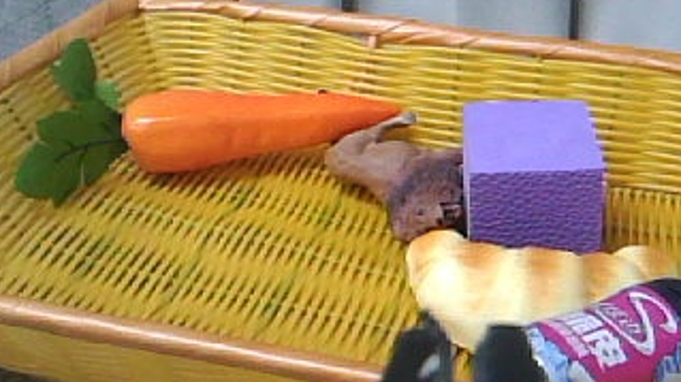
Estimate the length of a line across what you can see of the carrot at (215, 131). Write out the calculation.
Actual size ≈ 11.3 cm
Endpoints: (122, 131), (353, 131)
Size in the image = 353 - 122 = 231 px
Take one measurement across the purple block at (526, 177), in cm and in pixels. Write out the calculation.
Actual size ≈ 6.0 cm
Endpoints: (464, 177), (605, 177)
Size in the image = 605 - 464 = 141 px
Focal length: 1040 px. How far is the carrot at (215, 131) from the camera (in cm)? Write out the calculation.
Depth = focal length * actual size / size in the image = 1040 * 11.3 / 231 = 50.9 cm
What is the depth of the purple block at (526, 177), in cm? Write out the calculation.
Depth = focal length * actual size / size in the image = 1040 * 6.0 / 141 = 44.3 cm
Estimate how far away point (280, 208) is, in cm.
51.5
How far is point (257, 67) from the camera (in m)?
0.585
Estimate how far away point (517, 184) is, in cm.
44.5
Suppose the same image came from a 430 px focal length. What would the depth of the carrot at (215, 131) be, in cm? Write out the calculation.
Depth = focal length * actual size / size in the image = 430 * 11.3 / 231 = 21.0 cm
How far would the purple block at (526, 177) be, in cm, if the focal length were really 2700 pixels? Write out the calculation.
Depth = focal length * actual size / size in the image = 2700 * 6.0 / 141 = 114.9 cm
